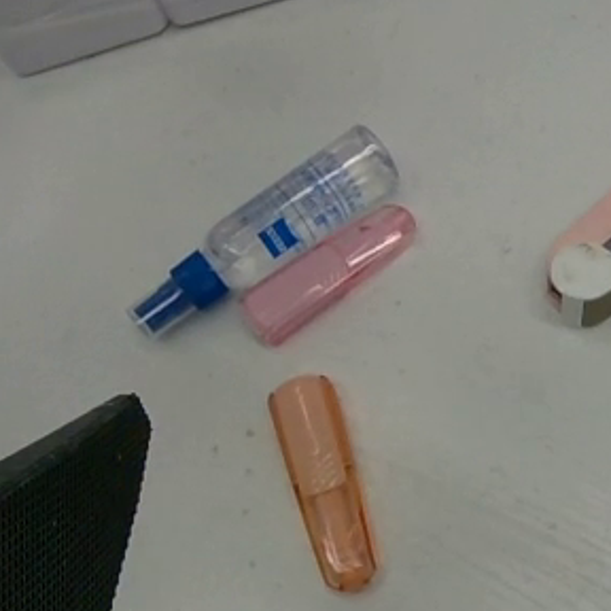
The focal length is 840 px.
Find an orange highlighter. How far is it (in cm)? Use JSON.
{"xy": [323, 482], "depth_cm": 31.7}
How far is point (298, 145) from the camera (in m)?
0.406
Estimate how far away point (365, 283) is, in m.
0.367
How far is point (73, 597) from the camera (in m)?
0.116
